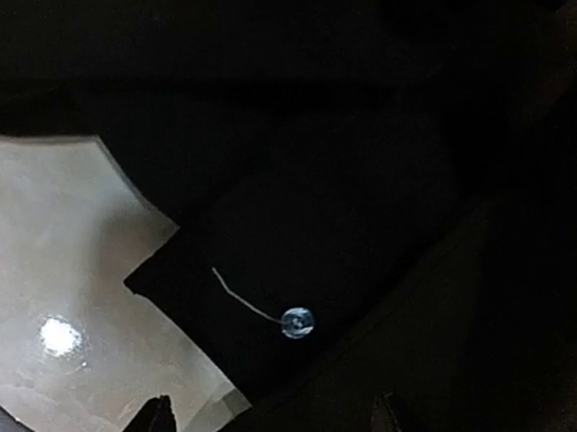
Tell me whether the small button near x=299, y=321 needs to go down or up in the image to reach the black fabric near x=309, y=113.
up
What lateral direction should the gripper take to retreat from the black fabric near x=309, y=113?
left
